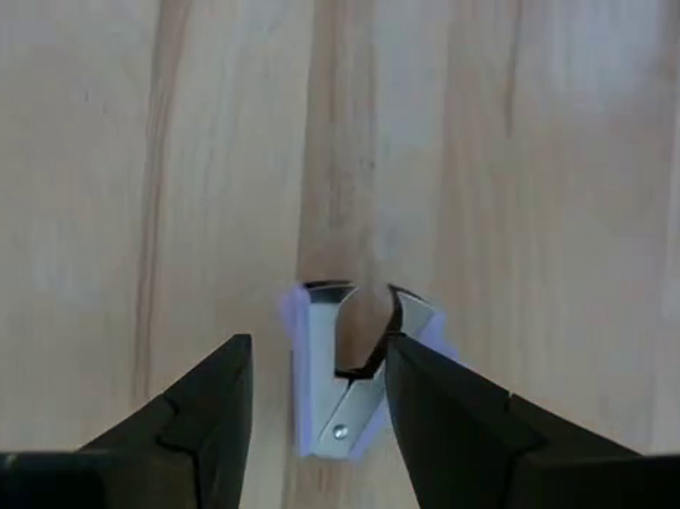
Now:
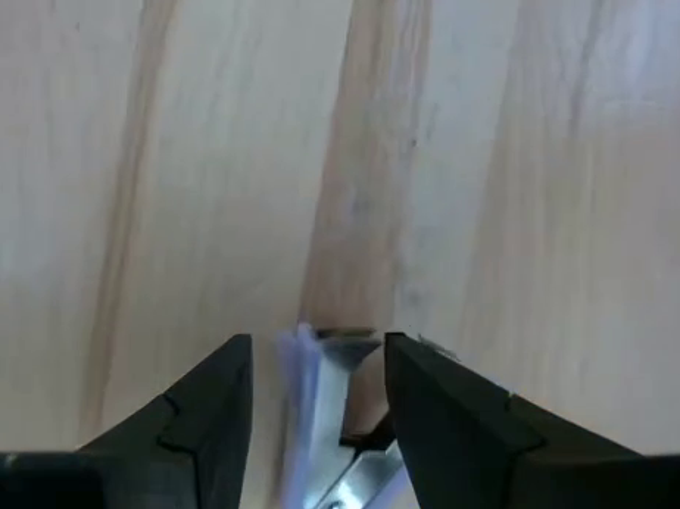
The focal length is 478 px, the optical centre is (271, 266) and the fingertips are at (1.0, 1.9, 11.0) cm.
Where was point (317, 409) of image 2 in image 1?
[312, 349]
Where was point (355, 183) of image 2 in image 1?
[328, 201]
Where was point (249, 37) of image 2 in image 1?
[232, 103]
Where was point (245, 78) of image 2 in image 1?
[232, 133]
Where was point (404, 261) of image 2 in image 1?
[376, 255]
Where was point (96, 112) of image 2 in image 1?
[123, 170]
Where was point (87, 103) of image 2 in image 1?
[116, 164]
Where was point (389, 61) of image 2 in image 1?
[344, 106]
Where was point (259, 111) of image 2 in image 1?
[246, 156]
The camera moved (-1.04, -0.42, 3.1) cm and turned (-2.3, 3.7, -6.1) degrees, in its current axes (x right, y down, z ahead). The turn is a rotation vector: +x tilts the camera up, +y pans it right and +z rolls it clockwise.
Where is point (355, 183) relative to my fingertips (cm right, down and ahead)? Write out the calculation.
In image 1: (328, 201)
Lens distortion: small
Without the rotation = (328, 201) rotated by (2.3, -3.7, 6.1) degrees = (305, 187)
Parallax in x = 305 - 355 = -50 px
Pixels from centre = 305 - 271 = 34 px
Depth = (focal length * move right - pixels from centre * move ahead) / parallax = (478 * (-1.04) - 34 * 3.1) / (-50) = (-497.12 - 105.4) / (-50) = -602.52 / (-50) = 12.1 cm
Right of the camera = (x - centre x) * depth / focal length = (355 - 271) * 12.1 / 478 = 2.1 cm
Down from the camera = (y - centre y) * depth / focal length = (183 - 266) * 12.1 / 478 = -2.1 cm
From the fingertips = (right, down, depth) - fingertips = (2.1, -2.1, 12.1) - (1.0, 1.9, 11.0) = (1.1, -4.0, 1.1) cm
Is that point where the fingertips would close? no
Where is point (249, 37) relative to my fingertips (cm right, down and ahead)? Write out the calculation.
In image 1: (232, 103)
Lens distortion: small
Without the rotation = (232, 103) rotated by (2.3, -3.7, 6.1) degrees = (219, 75)
Parallax in y = 75 - 37 = 38 px
Pixels from centre = 75 - 266 = -191 px
Depth = (focal length * move down - pixels from centre * move ahead) / parallax = (478 * (-0.42) - (-191) * 3.1) / 38 = (-200.76 - (-592.1)) / 38 = 391.34 / 38 = 10.3 cm
Right of the camera = (x - centre x) * depth / focal length = (249 - 271) * 10.3 / 478 = -0.5 cm
Down from the camera = (y - centre y) * depth / focal length = (37 - 266) * 10.3 / 478 = -4.9 cm
From the fingertips = (right, down, depth) - fingertips = (-0.5, -4.9, 10.3) - (1.0, 1.9, 11.0) = (-1.5, -6.8, -0.7) cm
Is that point where the fingertips would close? no
